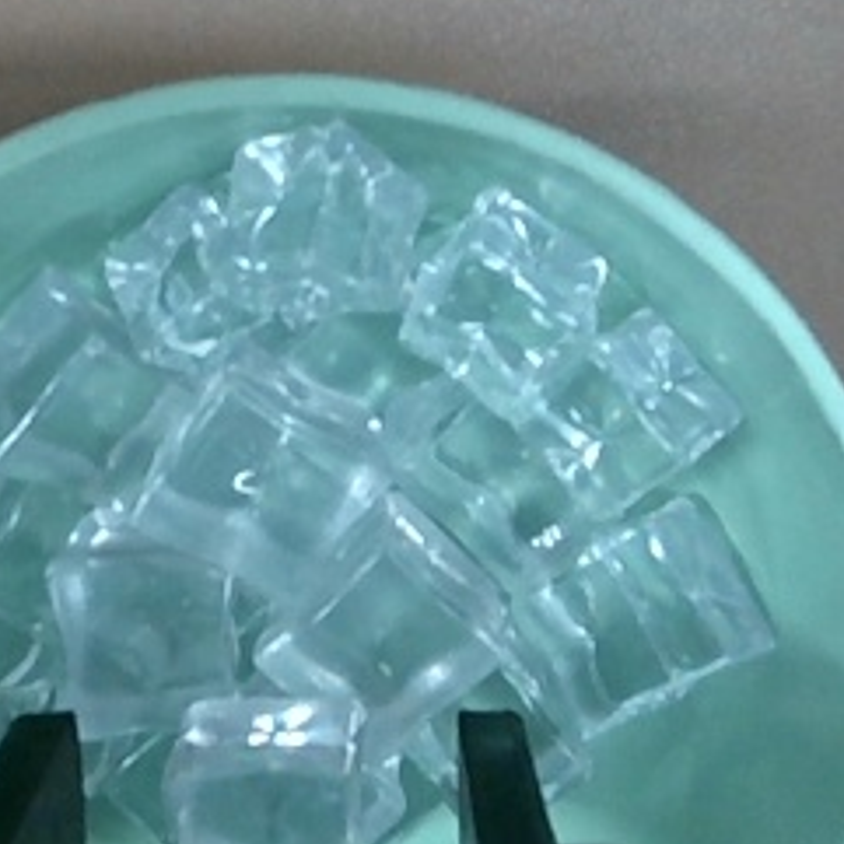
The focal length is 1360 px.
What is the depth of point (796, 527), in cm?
15.4
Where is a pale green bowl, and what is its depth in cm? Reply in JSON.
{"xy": [761, 775], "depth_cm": 16.0}
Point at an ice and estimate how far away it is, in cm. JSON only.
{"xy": [506, 292], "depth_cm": 16.1}
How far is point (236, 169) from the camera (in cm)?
15.4
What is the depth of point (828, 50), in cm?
18.5
